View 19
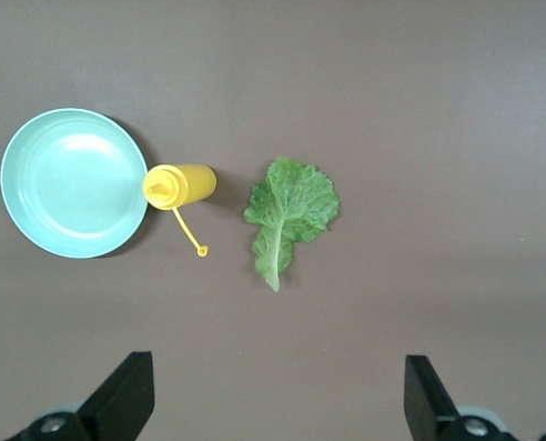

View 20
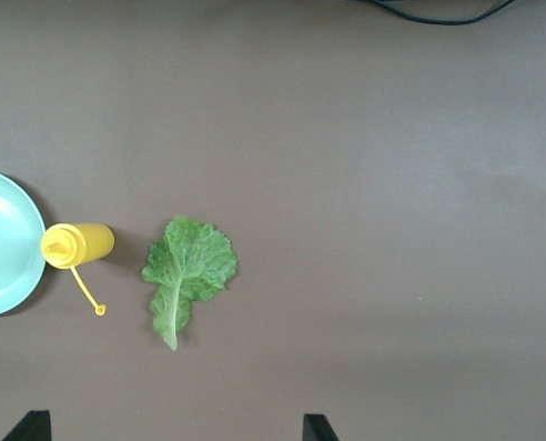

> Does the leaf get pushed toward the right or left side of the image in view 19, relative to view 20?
right
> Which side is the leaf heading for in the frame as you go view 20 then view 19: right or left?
right
